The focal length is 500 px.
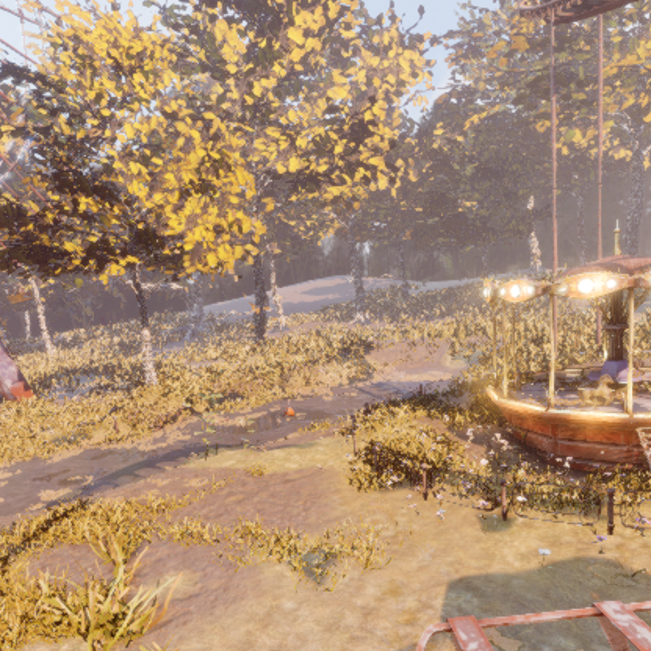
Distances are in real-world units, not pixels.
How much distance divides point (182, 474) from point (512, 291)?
38.5 ft

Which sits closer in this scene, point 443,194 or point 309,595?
point 309,595

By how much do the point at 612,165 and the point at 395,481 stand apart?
6126 centimetres

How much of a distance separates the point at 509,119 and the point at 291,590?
226ft

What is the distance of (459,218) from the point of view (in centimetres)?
5428

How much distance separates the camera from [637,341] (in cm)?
2555

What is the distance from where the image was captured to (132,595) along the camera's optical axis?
878 cm

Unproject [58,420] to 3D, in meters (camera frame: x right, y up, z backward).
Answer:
(-14.02, -5.03, -25.11)

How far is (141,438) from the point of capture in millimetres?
22509

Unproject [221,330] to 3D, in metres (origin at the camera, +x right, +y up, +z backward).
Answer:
(-14.98, -1.14, -71.24)

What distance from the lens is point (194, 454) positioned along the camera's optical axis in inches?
719

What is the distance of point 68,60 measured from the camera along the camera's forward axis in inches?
918

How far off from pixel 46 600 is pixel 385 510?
24.4 ft

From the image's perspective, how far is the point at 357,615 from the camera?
784 centimetres

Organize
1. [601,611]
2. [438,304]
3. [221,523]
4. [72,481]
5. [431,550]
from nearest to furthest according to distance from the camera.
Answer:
1. [601,611]
2. [431,550]
3. [221,523]
4. [72,481]
5. [438,304]

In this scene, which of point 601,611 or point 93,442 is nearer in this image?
point 601,611

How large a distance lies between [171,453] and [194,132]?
15.5 meters

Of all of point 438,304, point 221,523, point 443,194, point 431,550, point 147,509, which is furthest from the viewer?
point 438,304

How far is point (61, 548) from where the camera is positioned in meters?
10.9

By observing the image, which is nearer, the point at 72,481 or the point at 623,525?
the point at 623,525

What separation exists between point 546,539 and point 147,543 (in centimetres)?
869

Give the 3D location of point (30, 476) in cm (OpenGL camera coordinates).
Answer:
(-1144, -588, -1822)

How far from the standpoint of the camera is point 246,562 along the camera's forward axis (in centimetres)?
972
